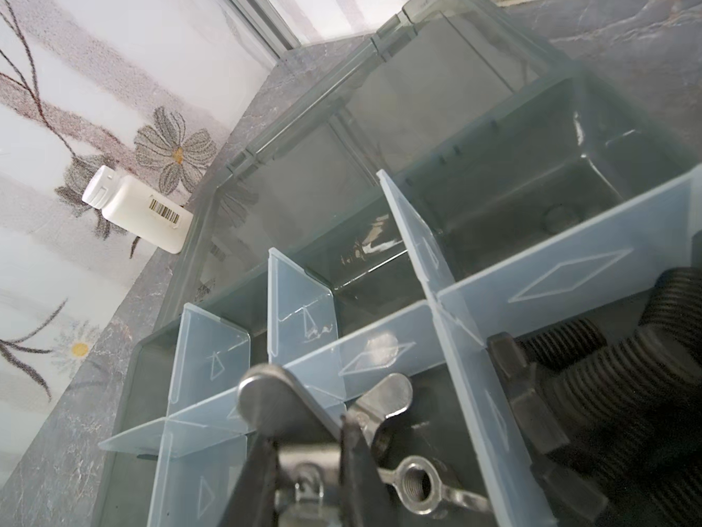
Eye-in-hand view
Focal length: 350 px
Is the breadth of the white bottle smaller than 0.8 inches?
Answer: No
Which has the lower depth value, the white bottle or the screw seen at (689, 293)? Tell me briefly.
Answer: The screw sits closer.
